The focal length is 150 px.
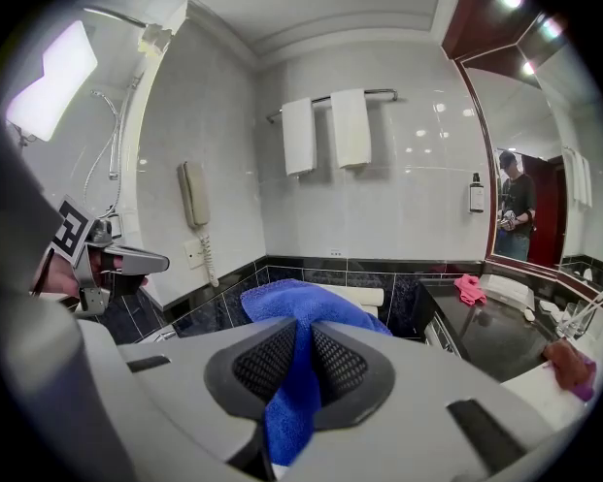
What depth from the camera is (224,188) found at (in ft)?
1.85

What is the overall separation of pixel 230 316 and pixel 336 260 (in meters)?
0.56

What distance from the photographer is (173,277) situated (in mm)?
370

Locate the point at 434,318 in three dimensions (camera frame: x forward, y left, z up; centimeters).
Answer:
(38.3, -48.6, -28.3)

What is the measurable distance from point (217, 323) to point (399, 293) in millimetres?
831

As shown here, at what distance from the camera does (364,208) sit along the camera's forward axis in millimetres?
597

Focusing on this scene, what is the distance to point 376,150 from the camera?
52.5 centimetres

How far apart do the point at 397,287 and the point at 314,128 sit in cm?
81.4

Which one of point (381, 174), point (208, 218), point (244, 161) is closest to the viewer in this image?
point (208, 218)

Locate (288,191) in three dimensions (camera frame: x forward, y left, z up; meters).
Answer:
(0.711, 0.063, 0.247)

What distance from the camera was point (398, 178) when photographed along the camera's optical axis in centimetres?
51.8

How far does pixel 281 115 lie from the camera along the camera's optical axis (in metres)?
0.62

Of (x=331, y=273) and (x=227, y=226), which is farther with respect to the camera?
(x=331, y=273)

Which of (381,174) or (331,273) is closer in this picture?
(381,174)

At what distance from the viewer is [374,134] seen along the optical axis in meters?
0.51

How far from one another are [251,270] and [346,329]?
0.71m

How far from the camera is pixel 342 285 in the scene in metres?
0.71

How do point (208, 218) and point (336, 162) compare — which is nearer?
point (208, 218)

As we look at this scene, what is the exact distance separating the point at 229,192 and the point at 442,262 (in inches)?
39.38

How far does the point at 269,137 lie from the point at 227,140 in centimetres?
23.4

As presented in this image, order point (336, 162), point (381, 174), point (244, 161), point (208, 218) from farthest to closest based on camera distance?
point (244, 161), point (336, 162), point (381, 174), point (208, 218)

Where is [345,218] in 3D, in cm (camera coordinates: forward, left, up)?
(63.8, -19.5, 10.1)

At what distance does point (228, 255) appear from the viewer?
59.5 cm
